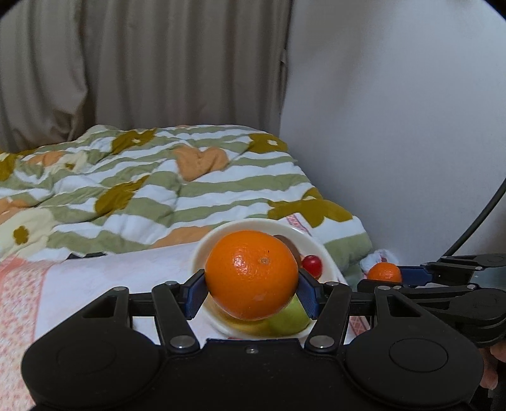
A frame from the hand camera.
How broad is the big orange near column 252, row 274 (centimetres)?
5.3
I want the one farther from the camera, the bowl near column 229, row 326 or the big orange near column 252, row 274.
bowl
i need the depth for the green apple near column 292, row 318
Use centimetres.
24.3
